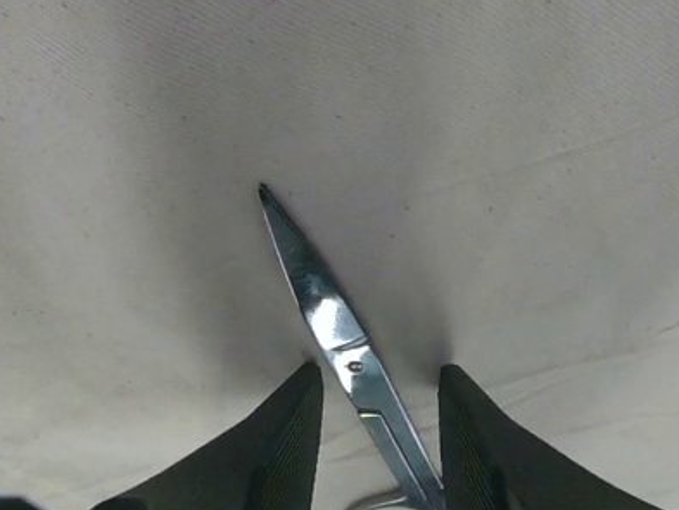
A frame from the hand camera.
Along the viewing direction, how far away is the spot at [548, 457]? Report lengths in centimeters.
9.0 cm.

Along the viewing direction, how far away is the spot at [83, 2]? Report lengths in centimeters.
8.9 cm.

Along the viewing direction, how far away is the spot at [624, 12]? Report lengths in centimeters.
9.1 cm.

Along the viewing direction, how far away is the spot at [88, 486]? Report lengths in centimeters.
16.9 cm.

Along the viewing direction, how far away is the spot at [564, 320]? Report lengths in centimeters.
13.4 cm.

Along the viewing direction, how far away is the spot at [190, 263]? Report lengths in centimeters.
12.0 cm.

